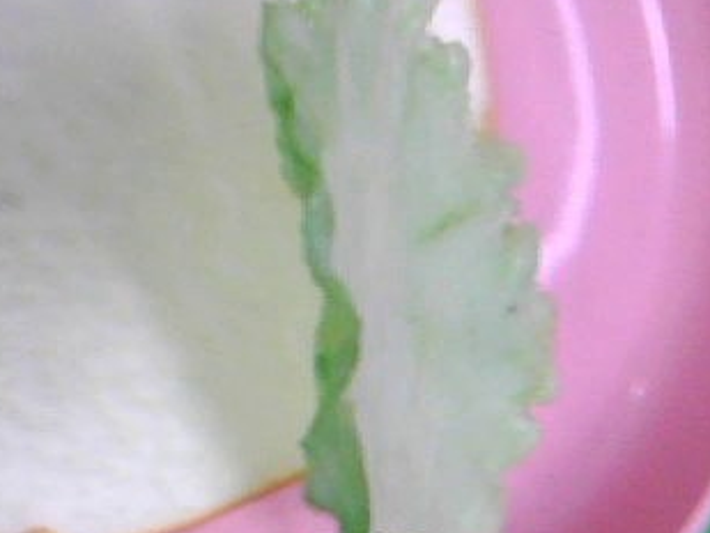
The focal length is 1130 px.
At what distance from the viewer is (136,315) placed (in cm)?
17.4

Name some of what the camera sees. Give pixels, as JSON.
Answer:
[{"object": "leaf", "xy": [421, 334]}]

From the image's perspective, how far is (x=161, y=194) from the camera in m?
0.171

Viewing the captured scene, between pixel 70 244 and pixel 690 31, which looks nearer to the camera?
pixel 70 244

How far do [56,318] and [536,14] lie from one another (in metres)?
0.106

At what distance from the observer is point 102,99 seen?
0.166 m

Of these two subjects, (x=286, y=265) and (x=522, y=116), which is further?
(x=522, y=116)

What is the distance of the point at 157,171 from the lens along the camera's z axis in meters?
0.170

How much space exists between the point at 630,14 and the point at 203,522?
0.123m

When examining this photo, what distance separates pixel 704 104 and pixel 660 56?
12mm

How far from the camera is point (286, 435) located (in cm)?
18.5

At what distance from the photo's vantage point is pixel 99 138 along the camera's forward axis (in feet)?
0.546

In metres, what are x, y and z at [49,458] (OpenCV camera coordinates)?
(-0.047, 0.029, 0.173)

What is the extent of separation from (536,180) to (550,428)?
5.0 centimetres

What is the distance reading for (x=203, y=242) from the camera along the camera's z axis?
0.572 feet

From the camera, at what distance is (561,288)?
0.741 feet

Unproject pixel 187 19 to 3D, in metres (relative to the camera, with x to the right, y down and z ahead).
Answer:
(-0.025, -0.036, 0.169)
